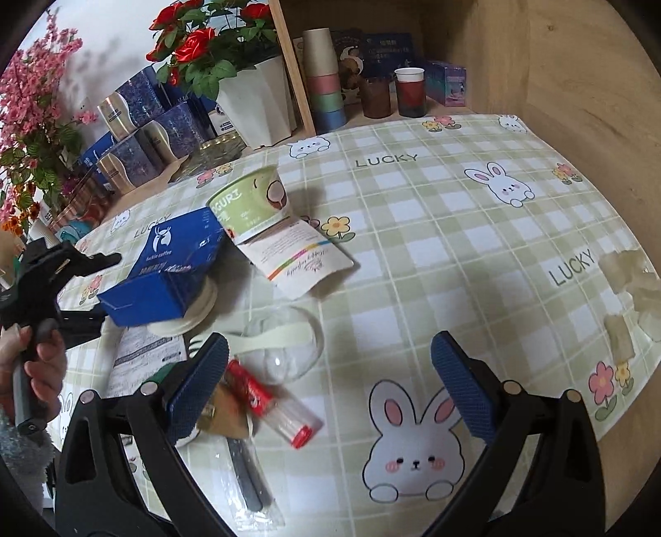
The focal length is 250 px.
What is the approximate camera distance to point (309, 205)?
11.90 inches

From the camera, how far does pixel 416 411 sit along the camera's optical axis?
0.148 metres

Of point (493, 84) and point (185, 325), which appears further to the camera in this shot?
point (493, 84)

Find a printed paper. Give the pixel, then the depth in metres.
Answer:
(144, 364), 0.175 metres

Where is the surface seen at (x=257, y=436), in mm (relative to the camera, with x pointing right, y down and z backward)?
(-56, 129, -154)

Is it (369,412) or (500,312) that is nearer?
(369,412)

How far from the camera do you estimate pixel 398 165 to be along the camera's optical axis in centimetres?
32.4

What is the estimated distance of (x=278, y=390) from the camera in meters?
0.175

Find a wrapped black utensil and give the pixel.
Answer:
(247, 483)

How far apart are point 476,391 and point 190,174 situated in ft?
2.104

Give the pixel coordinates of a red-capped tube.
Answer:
(272, 405)

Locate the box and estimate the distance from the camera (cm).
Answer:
(165, 272), 16.8 cm

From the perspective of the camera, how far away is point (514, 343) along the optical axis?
15.7 cm

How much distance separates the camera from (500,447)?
1.57 inches

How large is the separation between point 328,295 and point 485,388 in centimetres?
16.6

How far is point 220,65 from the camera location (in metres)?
0.286

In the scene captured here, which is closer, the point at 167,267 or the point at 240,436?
the point at 240,436

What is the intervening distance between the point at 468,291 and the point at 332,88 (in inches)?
18.04

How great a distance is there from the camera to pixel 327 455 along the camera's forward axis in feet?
0.458

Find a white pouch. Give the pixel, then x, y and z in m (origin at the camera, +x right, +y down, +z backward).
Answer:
(298, 260), at (-0.028, -0.004, -0.215)

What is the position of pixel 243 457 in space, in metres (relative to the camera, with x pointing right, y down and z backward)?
(-0.066, 0.146, -0.144)

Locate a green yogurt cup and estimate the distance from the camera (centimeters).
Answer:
(252,203), 21.7 centimeters

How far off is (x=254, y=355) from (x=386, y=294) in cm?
12.2
